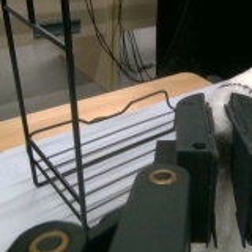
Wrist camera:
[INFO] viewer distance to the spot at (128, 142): 45.4 cm.
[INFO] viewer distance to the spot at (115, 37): 168.0 cm.
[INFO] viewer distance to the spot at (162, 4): 146.3 cm.
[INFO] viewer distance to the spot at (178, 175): 7.3 cm.
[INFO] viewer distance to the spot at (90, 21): 158.3 cm.
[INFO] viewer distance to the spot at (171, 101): 54.5 cm.
